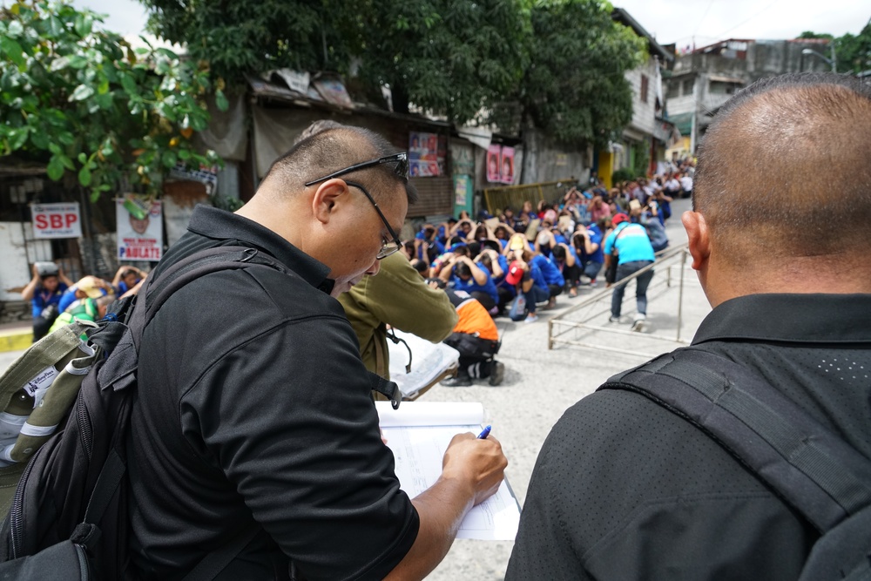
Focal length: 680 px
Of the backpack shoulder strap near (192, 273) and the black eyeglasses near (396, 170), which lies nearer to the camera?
That's the backpack shoulder strap.

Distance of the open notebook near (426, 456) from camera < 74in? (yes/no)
Yes.

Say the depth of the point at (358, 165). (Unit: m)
Maybe 1.03m.

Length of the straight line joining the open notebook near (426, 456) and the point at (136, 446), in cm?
45cm or so.

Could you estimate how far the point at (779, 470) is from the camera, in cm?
59cm, roughly.

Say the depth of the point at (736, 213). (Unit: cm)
About 74cm from the camera.

